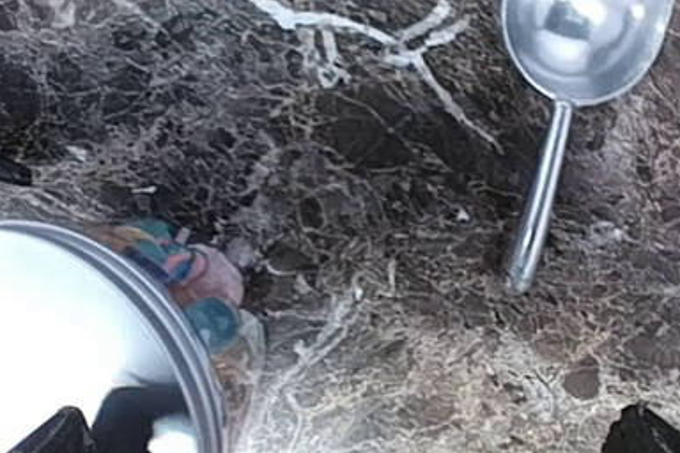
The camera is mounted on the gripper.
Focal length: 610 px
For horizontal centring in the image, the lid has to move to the right.
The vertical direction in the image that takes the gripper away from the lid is down.
